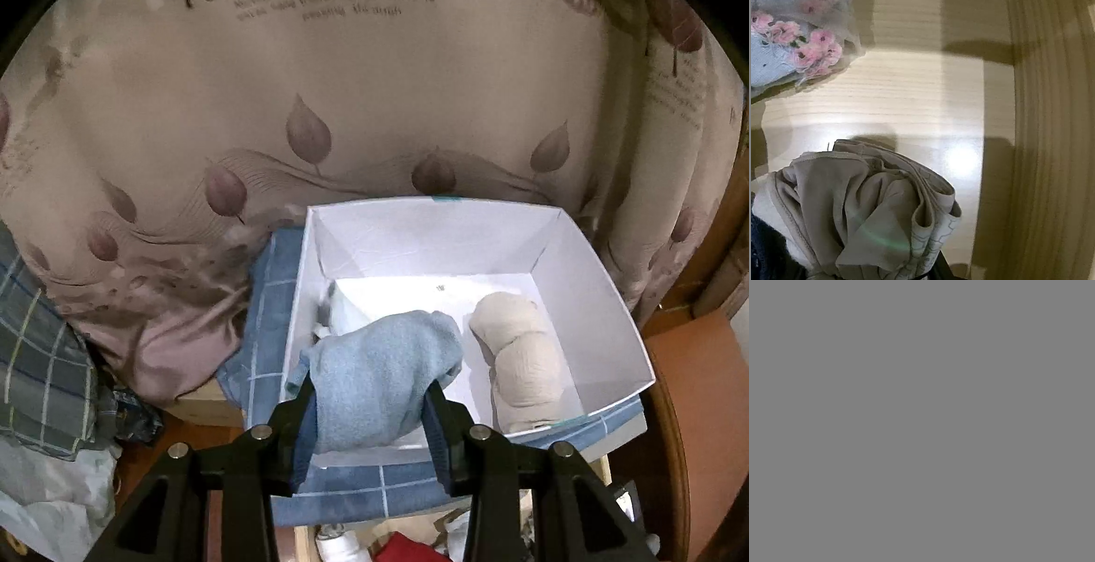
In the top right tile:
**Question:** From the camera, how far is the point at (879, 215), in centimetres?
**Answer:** about 9.1 cm

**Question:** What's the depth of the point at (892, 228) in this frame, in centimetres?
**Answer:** about 9.0 cm

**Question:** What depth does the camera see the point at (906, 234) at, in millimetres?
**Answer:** about 92 mm

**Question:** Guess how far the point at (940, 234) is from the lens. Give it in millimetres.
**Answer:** about 99 mm

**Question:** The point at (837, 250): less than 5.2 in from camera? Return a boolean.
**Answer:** true

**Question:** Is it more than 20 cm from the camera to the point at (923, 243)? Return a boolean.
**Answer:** false

